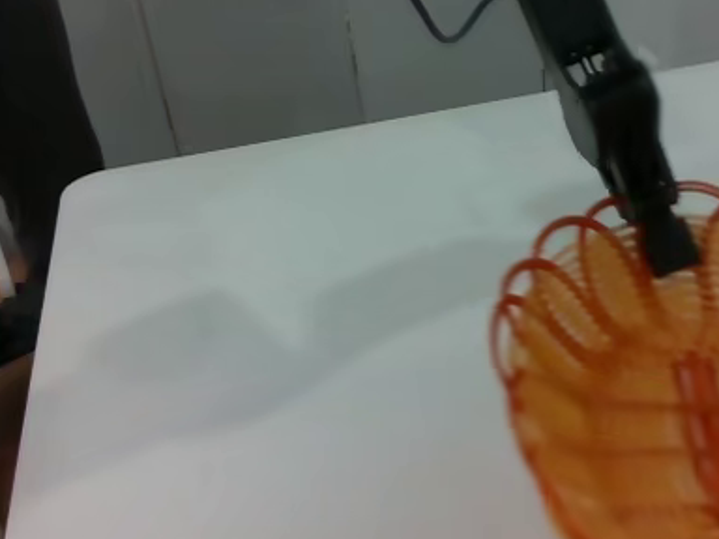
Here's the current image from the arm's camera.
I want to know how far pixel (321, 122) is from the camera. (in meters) approx. 2.175 m
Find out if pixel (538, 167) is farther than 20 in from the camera yes
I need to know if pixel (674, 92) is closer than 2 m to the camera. yes
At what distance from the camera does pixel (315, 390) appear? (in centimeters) approx. 54.0 cm
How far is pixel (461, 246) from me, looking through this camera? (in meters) approx. 0.640 m
